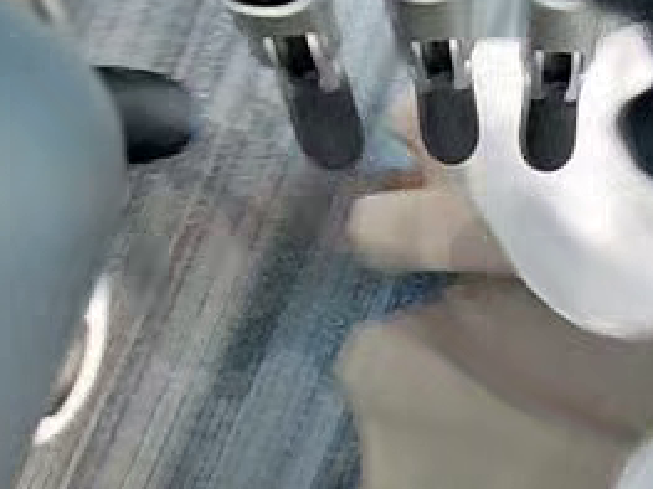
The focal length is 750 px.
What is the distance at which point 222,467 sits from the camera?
0.61 m

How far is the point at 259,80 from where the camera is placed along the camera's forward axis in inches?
23.66

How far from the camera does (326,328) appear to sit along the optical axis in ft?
1.99

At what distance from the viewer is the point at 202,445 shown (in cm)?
60.6

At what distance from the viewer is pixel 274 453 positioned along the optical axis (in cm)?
61.0

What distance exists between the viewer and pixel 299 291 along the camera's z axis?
605mm

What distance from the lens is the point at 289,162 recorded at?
1.978 feet

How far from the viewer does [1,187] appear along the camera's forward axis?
0.20m
